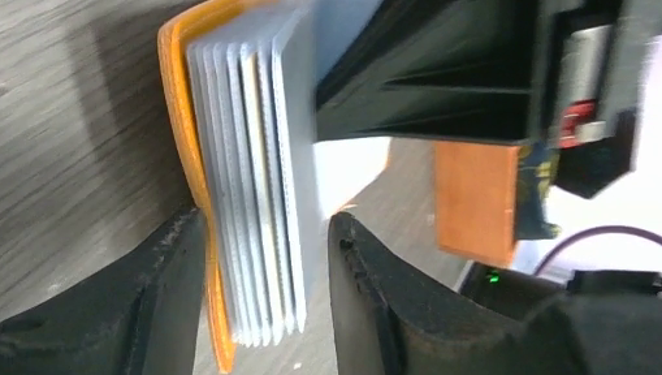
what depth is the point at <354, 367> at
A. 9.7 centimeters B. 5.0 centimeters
A.
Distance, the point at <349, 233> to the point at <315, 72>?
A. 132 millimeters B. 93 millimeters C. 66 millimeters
B.
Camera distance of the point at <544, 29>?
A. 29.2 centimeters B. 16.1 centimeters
B.
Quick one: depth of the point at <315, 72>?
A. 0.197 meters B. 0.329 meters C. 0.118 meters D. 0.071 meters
A.
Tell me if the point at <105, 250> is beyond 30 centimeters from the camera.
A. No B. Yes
A.
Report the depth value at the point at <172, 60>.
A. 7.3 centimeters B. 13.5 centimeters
B.
